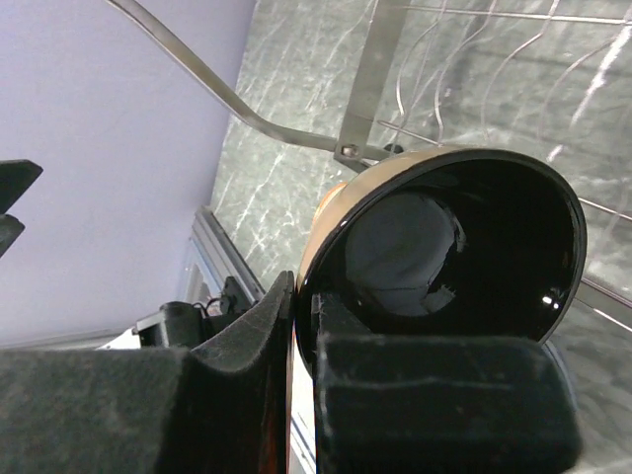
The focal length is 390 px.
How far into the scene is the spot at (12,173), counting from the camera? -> That's 11.5 inches.
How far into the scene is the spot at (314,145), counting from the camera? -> That's 11.5 inches.
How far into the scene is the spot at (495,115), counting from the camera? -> That's 11.1 inches.
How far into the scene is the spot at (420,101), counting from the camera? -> That's 13.2 inches.
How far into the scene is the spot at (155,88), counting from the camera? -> That's 23.5 inches.
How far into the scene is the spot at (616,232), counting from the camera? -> That's 8.8 inches.
